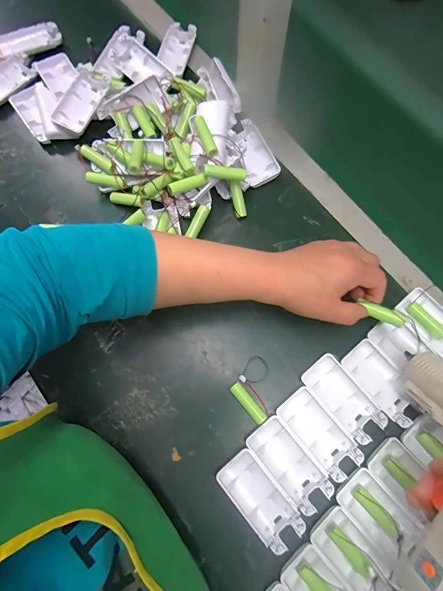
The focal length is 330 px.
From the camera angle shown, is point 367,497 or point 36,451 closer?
point 36,451

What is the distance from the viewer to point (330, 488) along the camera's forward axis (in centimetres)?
33.6

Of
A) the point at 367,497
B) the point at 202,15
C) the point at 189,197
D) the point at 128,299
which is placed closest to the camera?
the point at 128,299

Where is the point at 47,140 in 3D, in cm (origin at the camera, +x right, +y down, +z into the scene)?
(-23.5, -21.0, 44.6)

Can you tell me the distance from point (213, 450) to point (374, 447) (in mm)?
173

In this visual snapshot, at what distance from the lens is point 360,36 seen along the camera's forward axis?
588 mm

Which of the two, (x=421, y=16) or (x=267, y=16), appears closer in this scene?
(x=267, y=16)

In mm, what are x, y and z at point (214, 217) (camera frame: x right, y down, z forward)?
(-9, -100, 421)

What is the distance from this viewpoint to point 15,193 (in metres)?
0.44

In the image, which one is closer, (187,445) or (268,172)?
(187,445)

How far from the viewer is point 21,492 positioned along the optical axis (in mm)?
200

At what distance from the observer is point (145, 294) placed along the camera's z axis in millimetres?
290

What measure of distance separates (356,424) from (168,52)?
56.0 cm

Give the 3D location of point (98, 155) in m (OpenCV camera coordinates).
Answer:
(-0.156, -0.178, 0.418)

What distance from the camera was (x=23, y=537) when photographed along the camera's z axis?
0.18m

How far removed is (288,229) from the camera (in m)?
0.42

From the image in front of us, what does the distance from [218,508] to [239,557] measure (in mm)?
48

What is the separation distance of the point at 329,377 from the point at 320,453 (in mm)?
82

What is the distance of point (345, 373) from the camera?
1.220 feet

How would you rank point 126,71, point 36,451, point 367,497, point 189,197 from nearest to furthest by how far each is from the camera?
point 36,451 < point 367,497 < point 189,197 < point 126,71

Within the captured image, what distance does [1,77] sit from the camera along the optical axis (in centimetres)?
47.5

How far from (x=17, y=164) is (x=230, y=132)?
295 millimetres

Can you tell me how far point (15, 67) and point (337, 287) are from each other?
0.55 meters
